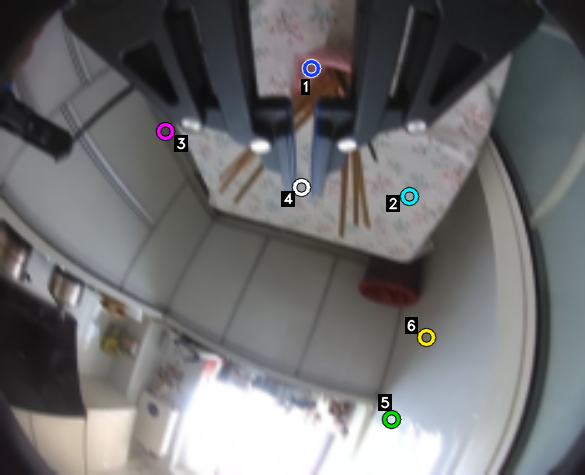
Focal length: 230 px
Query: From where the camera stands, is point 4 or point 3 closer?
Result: point 4
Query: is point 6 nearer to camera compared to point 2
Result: no
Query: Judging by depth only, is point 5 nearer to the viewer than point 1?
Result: no
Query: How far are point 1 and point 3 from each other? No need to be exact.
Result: 914 mm
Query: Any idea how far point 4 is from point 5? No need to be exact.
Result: 815 mm
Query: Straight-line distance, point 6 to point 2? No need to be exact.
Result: 516 mm
